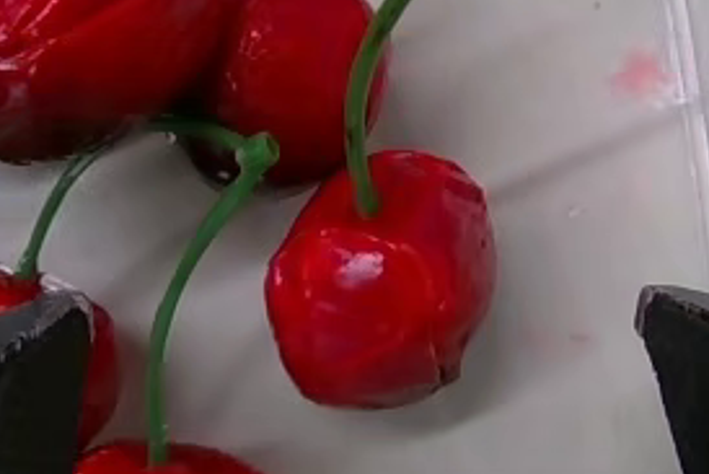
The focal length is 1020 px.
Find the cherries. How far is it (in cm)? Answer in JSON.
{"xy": [379, 281], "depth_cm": 10.8}
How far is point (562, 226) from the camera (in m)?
0.14
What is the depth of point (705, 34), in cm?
13.6
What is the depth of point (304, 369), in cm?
11.2
